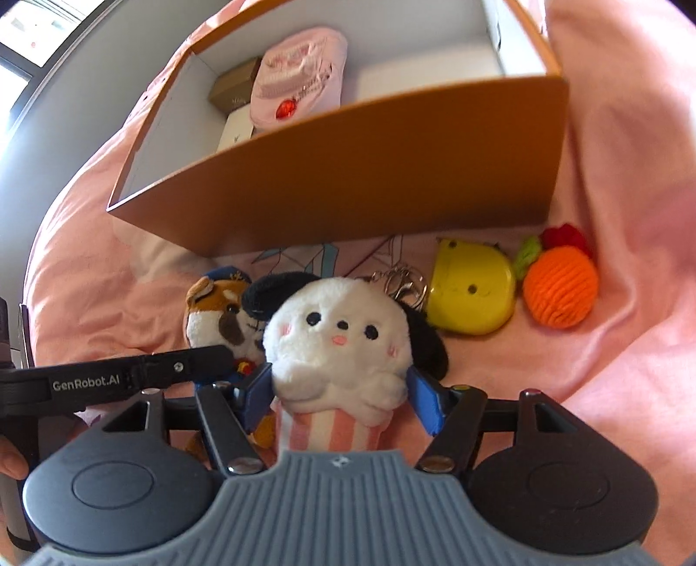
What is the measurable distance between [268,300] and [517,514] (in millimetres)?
133

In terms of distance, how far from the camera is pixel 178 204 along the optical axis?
0.191 metres

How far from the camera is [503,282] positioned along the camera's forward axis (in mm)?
163

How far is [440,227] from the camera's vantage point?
0.197 meters

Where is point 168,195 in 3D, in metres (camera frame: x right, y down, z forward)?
(-0.109, -0.062, 0.179)

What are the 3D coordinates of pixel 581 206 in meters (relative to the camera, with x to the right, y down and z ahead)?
(0.137, -0.049, 0.144)

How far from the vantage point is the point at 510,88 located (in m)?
0.083

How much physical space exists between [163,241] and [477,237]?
0.923ft

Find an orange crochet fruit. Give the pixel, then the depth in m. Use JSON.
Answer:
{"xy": [558, 284], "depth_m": 0.133}

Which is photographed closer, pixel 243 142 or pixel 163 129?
pixel 243 142

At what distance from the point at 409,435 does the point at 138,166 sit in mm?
292

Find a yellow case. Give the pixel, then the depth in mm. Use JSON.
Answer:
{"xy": [472, 287], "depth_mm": 172}

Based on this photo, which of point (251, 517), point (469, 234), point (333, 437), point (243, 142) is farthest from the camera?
point (469, 234)

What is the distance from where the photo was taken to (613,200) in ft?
0.398

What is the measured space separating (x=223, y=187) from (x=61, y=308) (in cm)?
23.0

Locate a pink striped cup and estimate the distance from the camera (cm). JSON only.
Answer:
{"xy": [331, 430], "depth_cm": 10.9}

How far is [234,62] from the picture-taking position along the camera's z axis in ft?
0.930

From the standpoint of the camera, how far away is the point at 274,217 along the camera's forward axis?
0.672 ft

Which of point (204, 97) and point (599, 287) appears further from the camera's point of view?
point (204, 97)

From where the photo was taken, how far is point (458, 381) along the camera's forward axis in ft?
0.562
